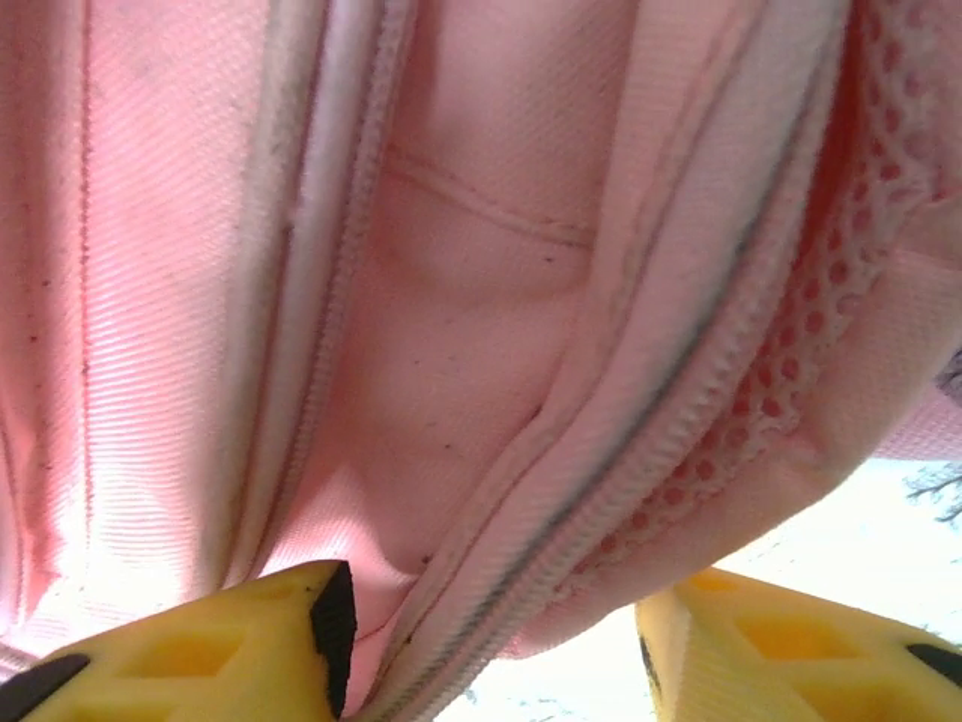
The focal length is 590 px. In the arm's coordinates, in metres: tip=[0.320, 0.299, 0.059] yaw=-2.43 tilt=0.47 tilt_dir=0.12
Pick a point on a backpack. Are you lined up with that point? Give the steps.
Backpack: at (483, 346)
Spot straight below the gripper: (492, 584)
Gap right in the image ~ 0.001 m
Gap up in the image ~ 0.039 m
Image right, in the arm's axes = (cos(yaw), sin(yaw)) = (cos(-2.43), sin(-2.43)) = (-0.757, -0.653)
Image up, in the arm's axes = (-sin(yaw), cos(yaw)) = (0.653, -0.757)
Move = gap right * image right + gap up * image up = 0.001 * (-0.757, -0.653) + 0.039 * (0.653, -0.757) = (0.025, -0.030) m
Goal = tip + move = (0.320, 0.299) + (0.025, -0.030) = (0.345, 0.269) m
Length of the move = sqrt(0.025**2 + (-0.030)**2) = 0.039 m
Lined up (within 0.02 m)? 0.039 >= 0.02, so no
